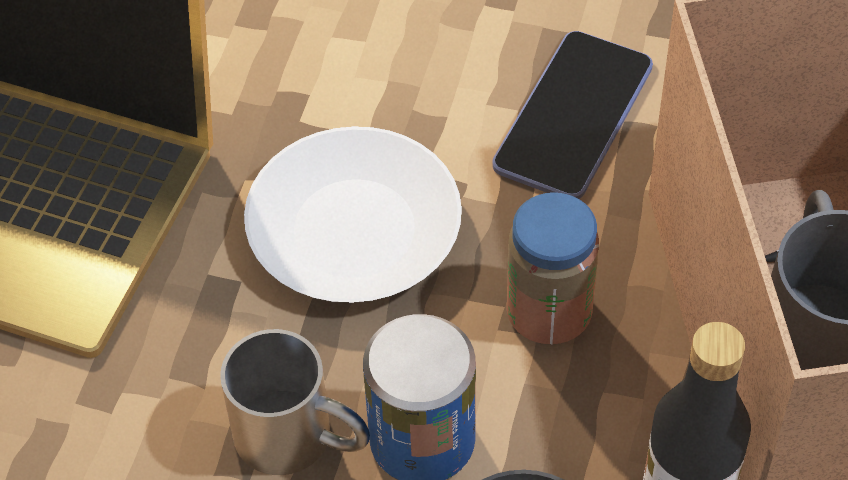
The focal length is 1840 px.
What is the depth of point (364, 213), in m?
1.40
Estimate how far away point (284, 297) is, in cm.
136.1
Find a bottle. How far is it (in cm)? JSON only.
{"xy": [703, 414], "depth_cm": 109.5}
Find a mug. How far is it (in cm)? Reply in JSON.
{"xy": [815, 283], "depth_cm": 126.4}
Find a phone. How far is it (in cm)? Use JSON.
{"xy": [573, 115], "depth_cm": 144.5}
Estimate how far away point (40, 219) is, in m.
1.39
